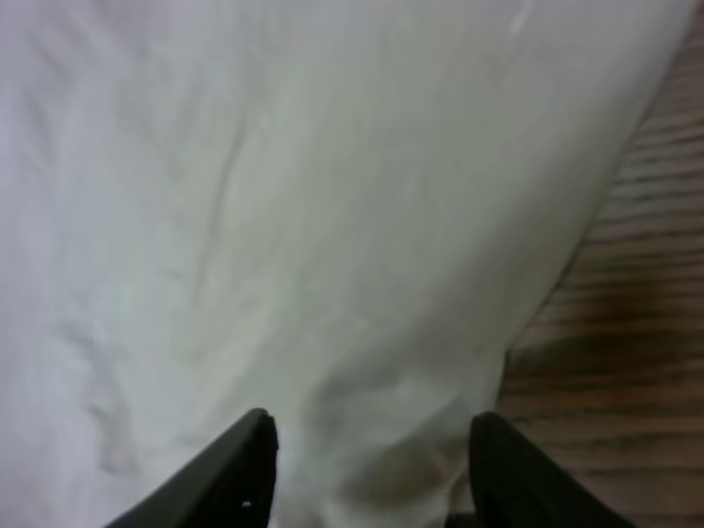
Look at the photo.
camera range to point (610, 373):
125 millimetres
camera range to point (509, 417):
136 millimetres
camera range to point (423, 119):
147 millimetres
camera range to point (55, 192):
220 millimetres
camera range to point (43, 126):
224 millimetres
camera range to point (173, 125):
190 millimetres
